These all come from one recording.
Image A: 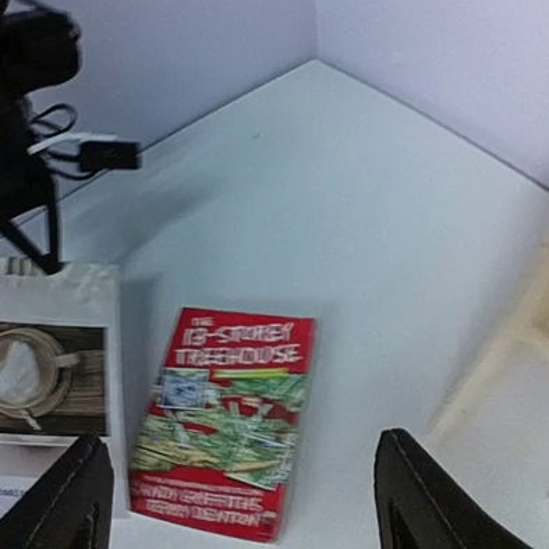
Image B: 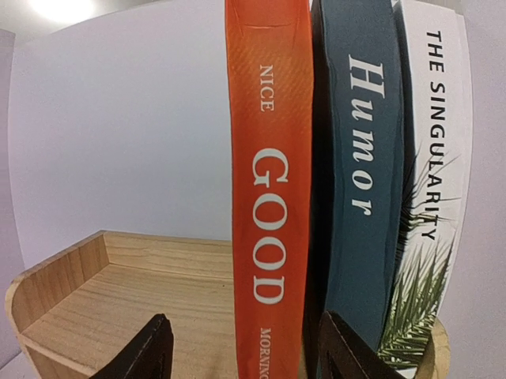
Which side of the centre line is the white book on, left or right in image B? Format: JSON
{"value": "right"}
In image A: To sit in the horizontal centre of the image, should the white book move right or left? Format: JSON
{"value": "right"}
